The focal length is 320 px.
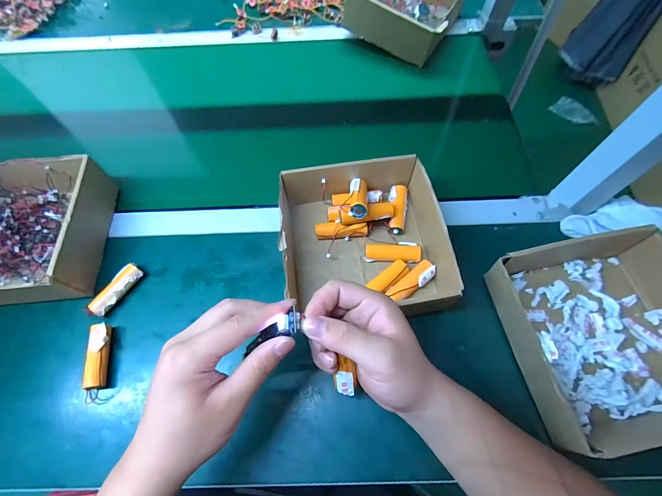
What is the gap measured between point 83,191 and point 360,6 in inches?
22.12

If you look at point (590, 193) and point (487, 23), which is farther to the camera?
point (487, 23)

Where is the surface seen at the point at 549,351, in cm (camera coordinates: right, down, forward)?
(20.9, 9.9, 30.6)

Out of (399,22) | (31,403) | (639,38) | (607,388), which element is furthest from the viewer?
(639,38)

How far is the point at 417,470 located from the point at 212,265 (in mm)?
342

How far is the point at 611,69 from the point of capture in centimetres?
155.2

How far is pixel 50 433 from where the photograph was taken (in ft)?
1.174

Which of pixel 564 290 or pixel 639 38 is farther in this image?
pixel 639 38

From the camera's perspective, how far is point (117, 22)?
0.727 m

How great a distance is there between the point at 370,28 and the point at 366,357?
2.070 ft

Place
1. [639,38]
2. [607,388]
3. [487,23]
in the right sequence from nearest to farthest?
[607,388] < [487,23] < [639,38]

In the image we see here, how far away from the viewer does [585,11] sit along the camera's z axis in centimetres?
155.2

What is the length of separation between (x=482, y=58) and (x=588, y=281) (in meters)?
0.527

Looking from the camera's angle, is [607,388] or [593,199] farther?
[593,199]

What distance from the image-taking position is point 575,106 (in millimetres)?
1584

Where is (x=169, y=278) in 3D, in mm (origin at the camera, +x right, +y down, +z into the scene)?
(-216, 41, 429)

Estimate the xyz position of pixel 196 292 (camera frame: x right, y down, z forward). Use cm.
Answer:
(-17.6, 5.8, 42.0)

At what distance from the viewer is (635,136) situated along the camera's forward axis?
34.1 centimetres

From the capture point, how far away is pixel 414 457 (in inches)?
13.22

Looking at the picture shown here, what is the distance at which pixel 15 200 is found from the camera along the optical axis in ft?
1.564

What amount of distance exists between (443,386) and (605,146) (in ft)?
1.135

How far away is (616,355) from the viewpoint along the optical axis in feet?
1.166

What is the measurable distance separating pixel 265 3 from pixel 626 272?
821mm
